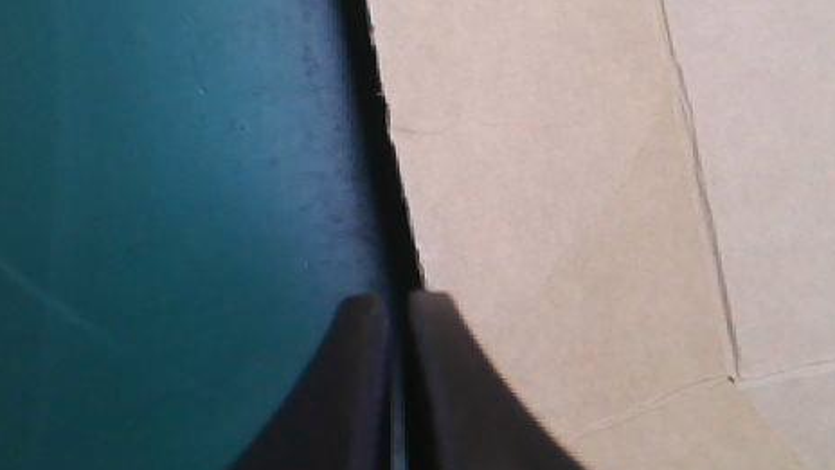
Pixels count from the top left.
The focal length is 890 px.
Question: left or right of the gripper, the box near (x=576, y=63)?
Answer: right

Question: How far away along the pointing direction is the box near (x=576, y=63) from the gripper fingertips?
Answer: ~14.8 cm

